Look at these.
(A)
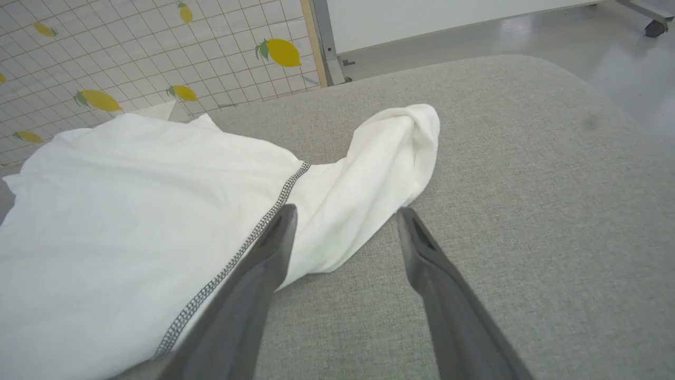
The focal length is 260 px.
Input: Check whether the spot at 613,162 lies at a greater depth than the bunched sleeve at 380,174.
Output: yes
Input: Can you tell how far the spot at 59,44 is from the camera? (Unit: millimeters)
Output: 639
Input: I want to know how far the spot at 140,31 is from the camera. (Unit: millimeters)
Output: 651
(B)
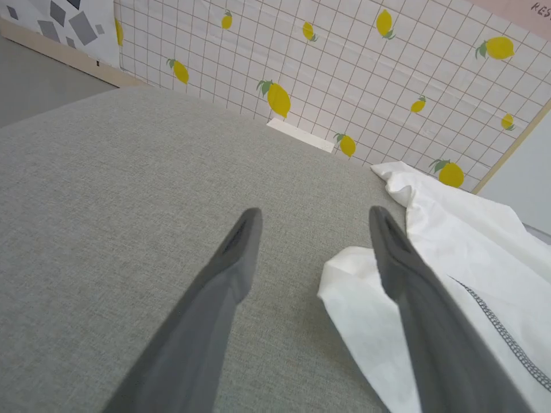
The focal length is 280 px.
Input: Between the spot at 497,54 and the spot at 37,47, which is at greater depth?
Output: spot at 37,47
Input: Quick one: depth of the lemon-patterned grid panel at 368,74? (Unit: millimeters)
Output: 748
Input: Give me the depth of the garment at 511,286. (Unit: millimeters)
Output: 269
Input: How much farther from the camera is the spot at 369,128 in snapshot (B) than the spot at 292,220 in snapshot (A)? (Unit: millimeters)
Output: 738
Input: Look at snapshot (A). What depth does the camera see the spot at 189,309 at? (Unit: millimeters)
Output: 155
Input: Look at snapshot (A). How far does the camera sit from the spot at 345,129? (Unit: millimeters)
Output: 272
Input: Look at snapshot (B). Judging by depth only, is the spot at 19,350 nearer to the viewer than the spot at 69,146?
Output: yes
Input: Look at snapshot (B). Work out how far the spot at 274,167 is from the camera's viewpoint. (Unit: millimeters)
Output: 325
